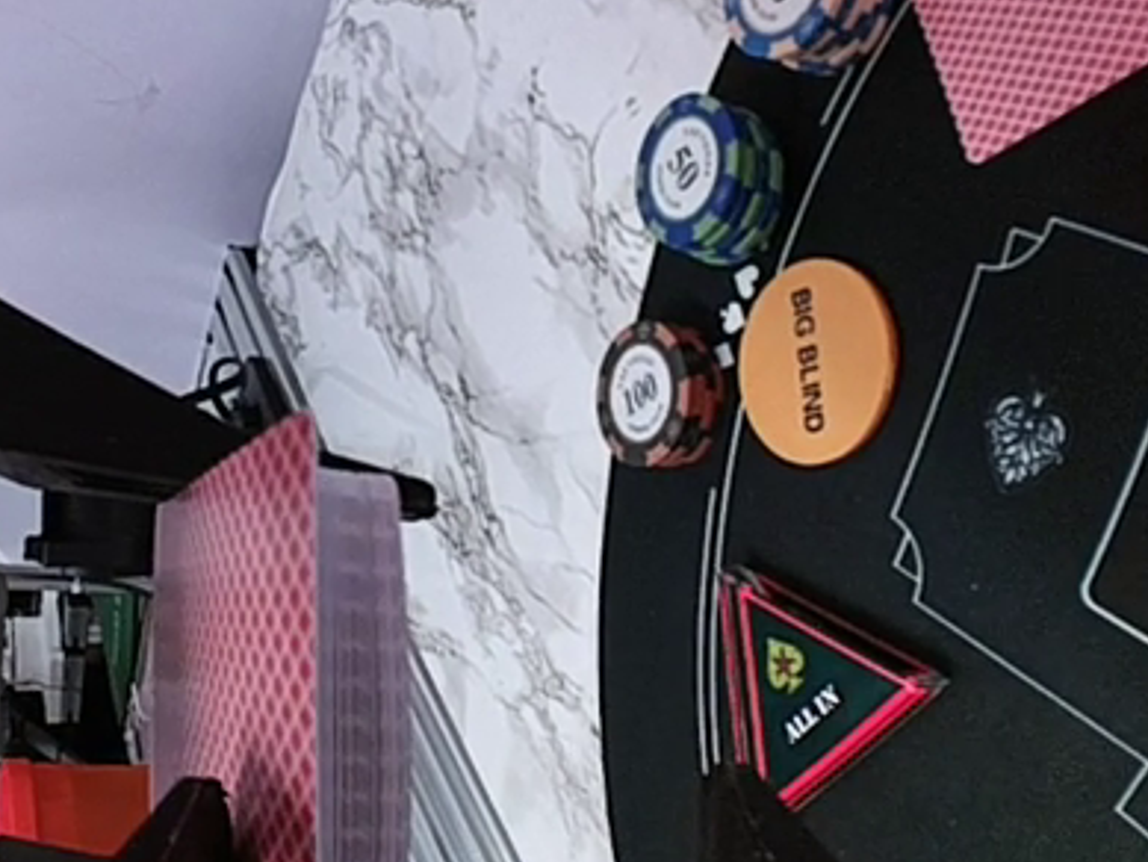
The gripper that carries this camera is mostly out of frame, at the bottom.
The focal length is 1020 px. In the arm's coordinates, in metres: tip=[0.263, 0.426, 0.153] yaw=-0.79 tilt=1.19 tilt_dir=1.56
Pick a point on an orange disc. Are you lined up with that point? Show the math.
Orange disc: at (818, 361)
Going straight down, the gripper lands at: (468, 824)
Error right in the image ~ -0.064 m, ignoring height (the point only appears right of the landing spot because of the viewpoint)
Error up in the image ~ 0.073 m
Image right, in the arm's axes = (cos(yaw), sin(yaw)) = (cos(-0.79), sin(-0.79)) = (0.704, -0.710)
Image up, in the arm's axes = (-sin(yaw), cos(yaw)) = (0.710, 0.704)
Move = error right * image right + error up * image up = -0.064 * (0.704, -0.710) + 0.073 * (0.710, 0.704) = (0.007, 0.097) m
New position = tip + move = (0.263, 0.426) + (0.007, 0.097) = (0.270, 0.523) m
Distance to move = sqrt(0.007**2 + 0.097**2) = 0.097 m
Lined up (within 0.02 m)? 0.097 >= 0.02, so no
